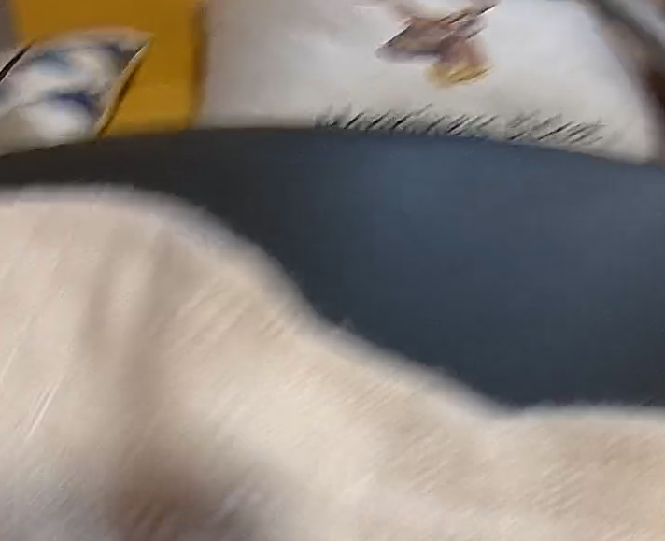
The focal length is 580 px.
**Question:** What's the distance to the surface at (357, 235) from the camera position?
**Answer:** The distance from the camera to the surface at (357, 235) is 23.2 cm.

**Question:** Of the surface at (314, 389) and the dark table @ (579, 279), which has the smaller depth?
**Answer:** Looking at the surface at (314, 389) and the dark table @ (579, 279), the camera sits closer to the surface at (314, 389).

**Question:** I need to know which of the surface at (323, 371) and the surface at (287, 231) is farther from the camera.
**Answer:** Ranking the surface at (323, 371) and the surface at (287, 231) by depth, the farther comes out as the surface at (287, 231).

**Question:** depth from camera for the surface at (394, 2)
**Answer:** In this image, the depth of the surface at (394, 2) is roughly 58.0 cm.

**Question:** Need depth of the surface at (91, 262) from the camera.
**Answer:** From the look of it, the surface at (91, 262) is 19.9 cm from the camera.

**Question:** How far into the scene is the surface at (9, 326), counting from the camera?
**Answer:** Relative to the camera, the surface at (9, 326) sits at a depth of 17.7 cm.

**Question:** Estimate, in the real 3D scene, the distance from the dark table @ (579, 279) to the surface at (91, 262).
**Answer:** distance from the dark table @ (579, 279) to the surface at (91, 262) is roughly 18.8 cm

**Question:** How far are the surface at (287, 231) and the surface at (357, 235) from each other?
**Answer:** Measured point to point, the surface at (287, 231) and the surface at (357, 235) are 2.8 cm apart.

